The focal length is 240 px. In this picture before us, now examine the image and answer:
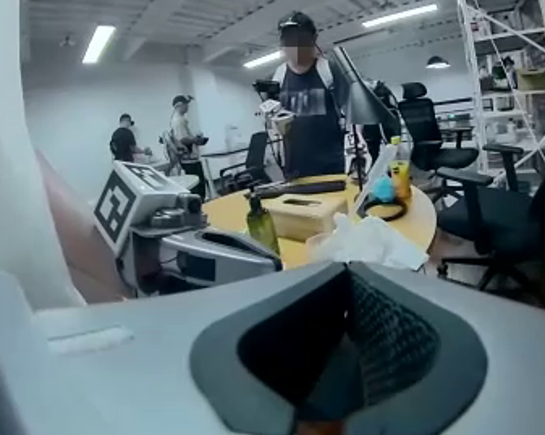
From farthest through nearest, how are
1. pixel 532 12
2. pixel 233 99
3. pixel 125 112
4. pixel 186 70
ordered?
pixel 233 99 > pixel 186 70 > pixel 125 112 > pixel 532 12

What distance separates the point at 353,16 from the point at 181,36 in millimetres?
3261

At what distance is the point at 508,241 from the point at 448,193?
1511 millimetres

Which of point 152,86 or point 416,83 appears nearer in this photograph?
point 416,83

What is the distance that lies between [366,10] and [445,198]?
356.0 centimetres

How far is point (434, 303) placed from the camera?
64 mm

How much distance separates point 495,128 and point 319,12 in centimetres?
348.9

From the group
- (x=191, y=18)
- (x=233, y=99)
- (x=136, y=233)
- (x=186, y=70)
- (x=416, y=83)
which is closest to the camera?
(x=136, y=233)

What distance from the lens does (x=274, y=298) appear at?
78 mm

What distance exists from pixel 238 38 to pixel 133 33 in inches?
69.26

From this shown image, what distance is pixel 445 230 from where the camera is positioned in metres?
1.02

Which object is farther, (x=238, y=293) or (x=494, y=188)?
(x=494, y=188)

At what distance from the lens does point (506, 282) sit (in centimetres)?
99.1

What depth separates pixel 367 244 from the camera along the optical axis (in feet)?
1.61

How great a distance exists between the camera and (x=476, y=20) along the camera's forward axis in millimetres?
889

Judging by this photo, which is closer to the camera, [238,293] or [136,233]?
[238,293]

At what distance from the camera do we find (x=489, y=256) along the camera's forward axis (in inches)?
40.92

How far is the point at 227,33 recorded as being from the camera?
371.2 centimetres

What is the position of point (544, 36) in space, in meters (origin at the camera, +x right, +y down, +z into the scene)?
(1.786, -1.113, 0.651)

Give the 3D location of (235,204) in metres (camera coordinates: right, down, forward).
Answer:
(-0.172, -0.057, 1.175)

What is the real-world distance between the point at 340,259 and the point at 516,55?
2.73m

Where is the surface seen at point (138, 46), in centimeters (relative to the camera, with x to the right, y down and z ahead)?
(-236.2, -251.0, 327.6)

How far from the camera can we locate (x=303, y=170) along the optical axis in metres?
1.24
